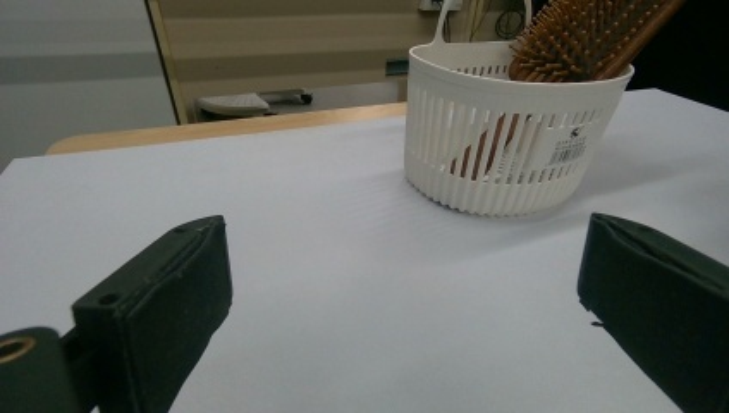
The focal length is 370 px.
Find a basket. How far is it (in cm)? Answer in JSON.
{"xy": [504, 135], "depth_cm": 23.5}
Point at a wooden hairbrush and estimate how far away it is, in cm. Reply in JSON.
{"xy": [585, 36], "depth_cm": 26.9}
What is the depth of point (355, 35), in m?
1.403
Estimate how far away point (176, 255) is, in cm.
7.0
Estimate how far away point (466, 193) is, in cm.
26.7
